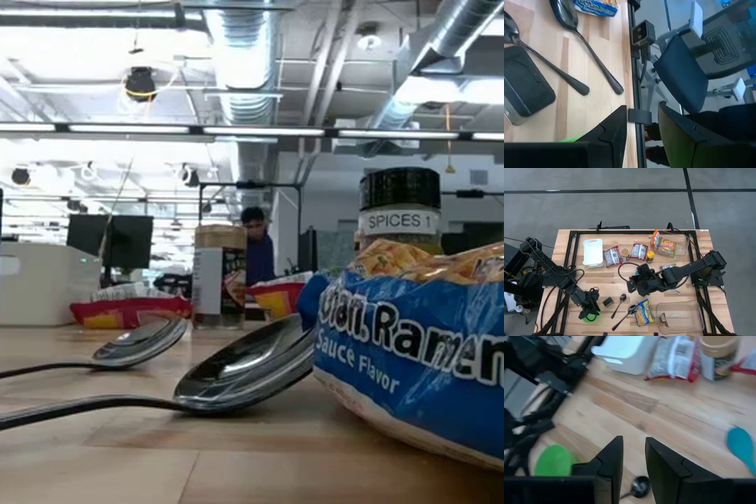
> how far r the fingers from the teal spoon located at (742,445)
Answer in a sentence.
It measures 26.2 centimeters.
